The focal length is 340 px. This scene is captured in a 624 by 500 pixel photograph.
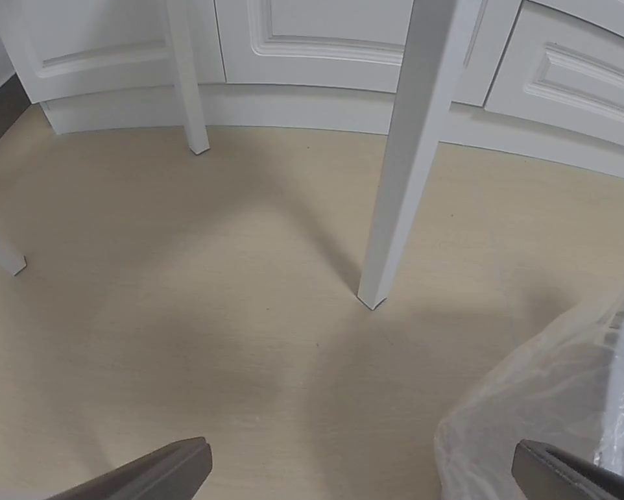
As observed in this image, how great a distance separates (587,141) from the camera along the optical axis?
1.574 feet

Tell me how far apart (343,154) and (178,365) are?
15.05 inches

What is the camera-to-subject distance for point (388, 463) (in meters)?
0.268

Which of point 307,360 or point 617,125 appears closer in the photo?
point 307,360

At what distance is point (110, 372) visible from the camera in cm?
32.6

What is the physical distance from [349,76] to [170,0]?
0.261 metres

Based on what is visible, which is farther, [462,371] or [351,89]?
[351,89]

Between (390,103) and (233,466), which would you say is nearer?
(233,466)

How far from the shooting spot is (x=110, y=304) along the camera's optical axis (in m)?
0.374

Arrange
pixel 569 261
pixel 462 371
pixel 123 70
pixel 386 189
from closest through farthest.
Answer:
pixel 386 189 → pixel 462 371 → pixel 569 261 → pixel 123 70

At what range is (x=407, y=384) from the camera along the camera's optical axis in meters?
0.313

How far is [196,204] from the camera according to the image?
46.4cm

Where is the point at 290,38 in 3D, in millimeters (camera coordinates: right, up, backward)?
(-37, 296, -436)

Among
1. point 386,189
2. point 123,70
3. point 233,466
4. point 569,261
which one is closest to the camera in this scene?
point 386,189

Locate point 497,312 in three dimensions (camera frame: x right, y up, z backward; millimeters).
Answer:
(220, -72, -358)

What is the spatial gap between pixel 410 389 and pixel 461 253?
0.641 ft

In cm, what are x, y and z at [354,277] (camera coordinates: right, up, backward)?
(4.9, -3.2, -39.1)

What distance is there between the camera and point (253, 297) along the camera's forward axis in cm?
37.8

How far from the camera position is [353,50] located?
1.445ft

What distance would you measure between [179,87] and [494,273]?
490 mm

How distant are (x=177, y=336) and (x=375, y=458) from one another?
241mm

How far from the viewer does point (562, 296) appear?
0.367 m

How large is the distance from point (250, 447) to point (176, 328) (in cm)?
15.1
